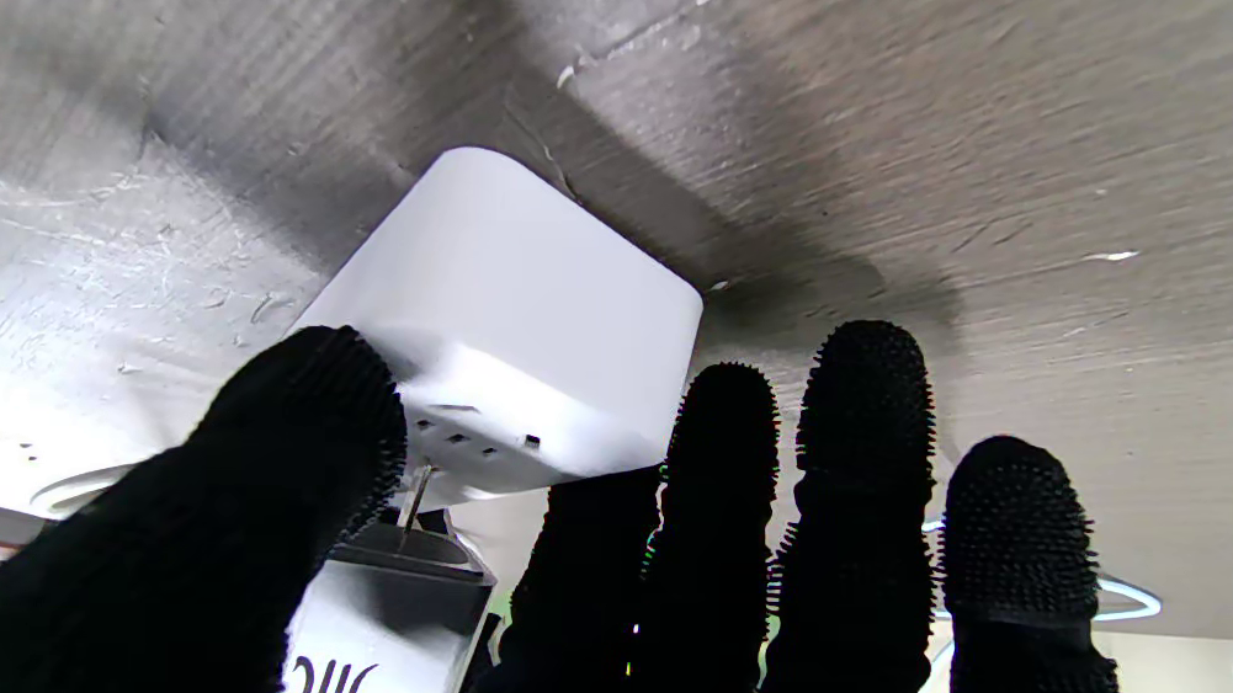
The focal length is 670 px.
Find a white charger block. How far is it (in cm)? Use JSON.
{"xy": [524, 316], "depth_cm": 8.4}
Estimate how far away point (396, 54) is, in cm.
7.5
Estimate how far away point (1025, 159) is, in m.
0.08
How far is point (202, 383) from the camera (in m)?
0.20
